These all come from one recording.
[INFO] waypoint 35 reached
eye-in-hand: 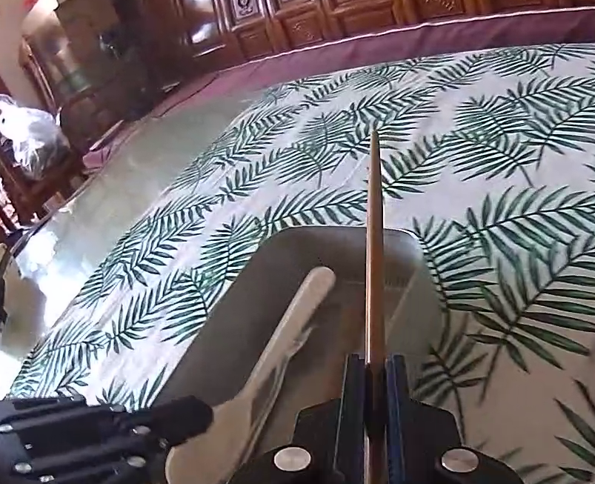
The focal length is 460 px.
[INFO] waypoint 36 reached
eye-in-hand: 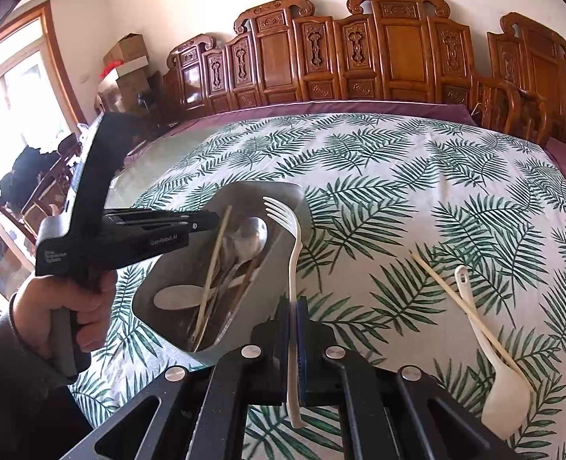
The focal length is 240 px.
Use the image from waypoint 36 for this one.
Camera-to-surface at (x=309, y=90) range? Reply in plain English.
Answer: I'd estimate 1159 millimetres.
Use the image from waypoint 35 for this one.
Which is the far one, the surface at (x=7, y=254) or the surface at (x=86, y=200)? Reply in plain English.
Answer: The surface at (x=86, y=200), I'd say.
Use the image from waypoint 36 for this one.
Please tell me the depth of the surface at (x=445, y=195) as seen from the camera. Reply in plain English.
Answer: Somewhere near 280 millimetres.
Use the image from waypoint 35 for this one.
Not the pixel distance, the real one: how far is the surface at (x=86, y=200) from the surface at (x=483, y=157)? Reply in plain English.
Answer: 722 millimetres or so.
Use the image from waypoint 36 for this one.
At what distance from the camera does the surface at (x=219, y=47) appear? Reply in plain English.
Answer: Close to 1226 millimetres.
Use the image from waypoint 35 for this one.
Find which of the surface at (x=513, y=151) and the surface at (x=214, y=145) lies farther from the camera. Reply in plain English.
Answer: I'd go with the surface at (x=214, y=145).
